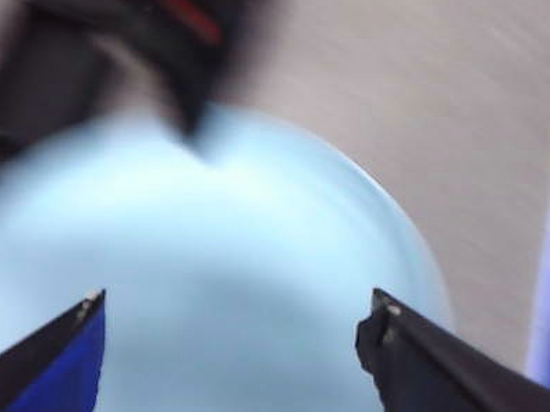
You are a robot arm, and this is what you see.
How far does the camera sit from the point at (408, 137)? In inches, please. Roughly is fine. 14
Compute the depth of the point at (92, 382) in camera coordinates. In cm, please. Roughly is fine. 12
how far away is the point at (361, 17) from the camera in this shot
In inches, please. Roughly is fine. 15
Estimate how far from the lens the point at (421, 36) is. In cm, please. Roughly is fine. 37
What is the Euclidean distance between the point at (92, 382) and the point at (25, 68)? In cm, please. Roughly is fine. 38
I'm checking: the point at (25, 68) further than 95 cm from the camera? no
